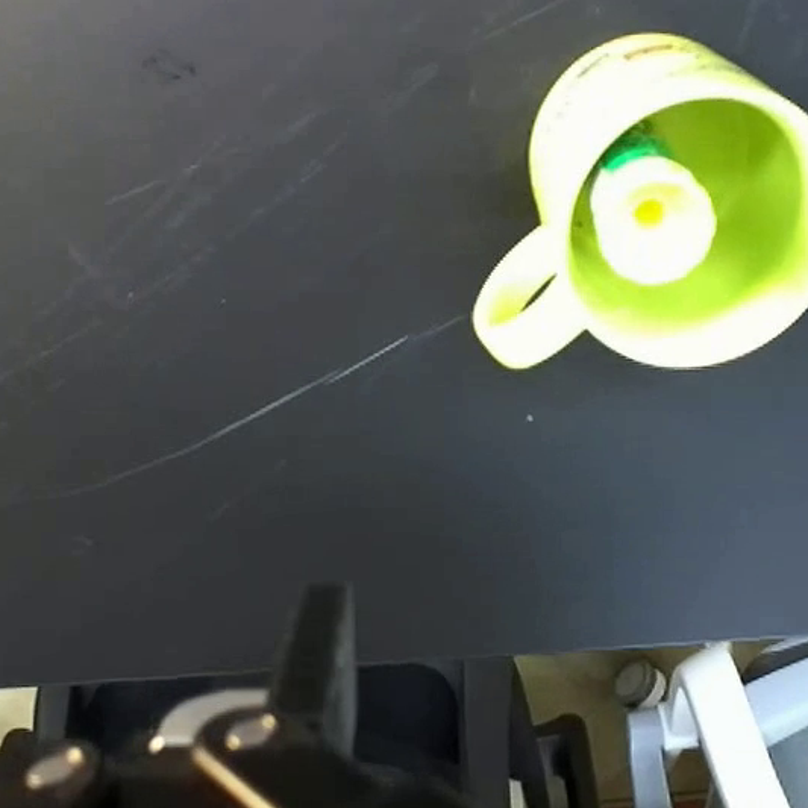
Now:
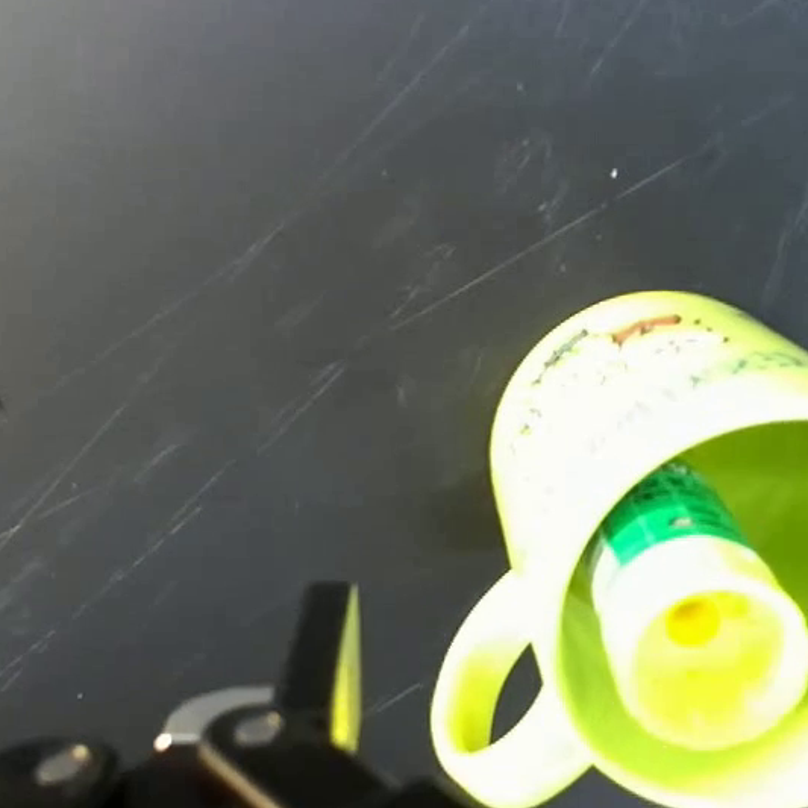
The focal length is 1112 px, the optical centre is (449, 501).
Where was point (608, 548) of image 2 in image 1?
[602, 171]
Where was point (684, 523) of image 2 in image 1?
[650, 153]
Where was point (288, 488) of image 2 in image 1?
[386, 158]
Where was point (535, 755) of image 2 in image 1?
[543, 327]
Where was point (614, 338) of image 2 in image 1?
[625, 57]
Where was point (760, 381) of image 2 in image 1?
[711, 76]
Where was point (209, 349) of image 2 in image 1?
[343, 45]
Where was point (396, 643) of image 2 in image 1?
[448, 285]
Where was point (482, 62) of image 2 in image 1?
out of view
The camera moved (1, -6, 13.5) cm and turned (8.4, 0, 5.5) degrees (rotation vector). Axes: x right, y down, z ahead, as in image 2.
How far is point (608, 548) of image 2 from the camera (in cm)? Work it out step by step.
Match in image 1: (602, 171)
Lens distortion: small
Corrected for the turn = (602, 171) rotated by (-8.4, 0, -5.5) degrees = (573, 329)
Shift in y = 329 - 548 = -219 px
Pixels from centre = 329 - 501 = -172 px
Depth = (focal length * move down - pixels from centre * move ahead) / shift = (1112 * (-6) - (-172) * 13.5) / (-219) = (-6672 - (-2322)) / (-219) = -4350 / (-219) = 19.9 cm
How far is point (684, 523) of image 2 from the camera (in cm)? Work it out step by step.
Match in image 1: (650, 153)
Lens distortion: small
Corrected for the turn = (650, 153) rotated by (-8.4, 0, -5.5) degrees = (618, 308)
Shift in y = 308 - 523 = -215 px
Pixels from centre = 308 - 501 = -193 px
Depth = (focal length * move down - pixels from centre * move ahead) / shift = (1112 * (-6) - (-193) * 13.5) / (-215) = (-6672 - (-2605.5)) / (-215) = -4066.5 / (-215) = 18.9 cm
